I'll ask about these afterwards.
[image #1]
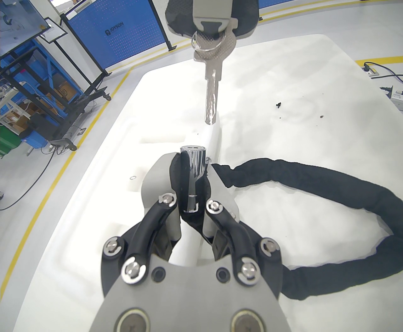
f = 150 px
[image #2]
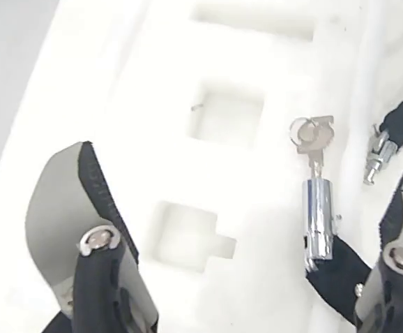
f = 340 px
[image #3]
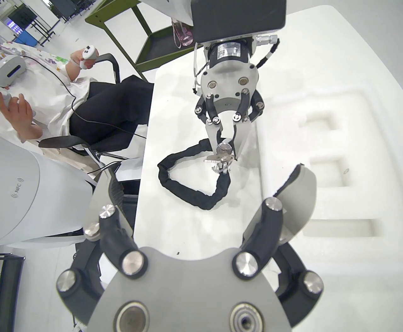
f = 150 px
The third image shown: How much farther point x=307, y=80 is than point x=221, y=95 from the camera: 12 centimetres.
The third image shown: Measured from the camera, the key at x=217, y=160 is 18 centimetres away.
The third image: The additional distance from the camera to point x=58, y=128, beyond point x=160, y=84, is 14 centimetres.
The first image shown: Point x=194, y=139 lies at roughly 25 centimetres from the camera.
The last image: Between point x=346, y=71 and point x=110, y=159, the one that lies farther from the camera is point x=110, y=159.
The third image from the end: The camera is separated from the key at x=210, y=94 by 10 centimetres.
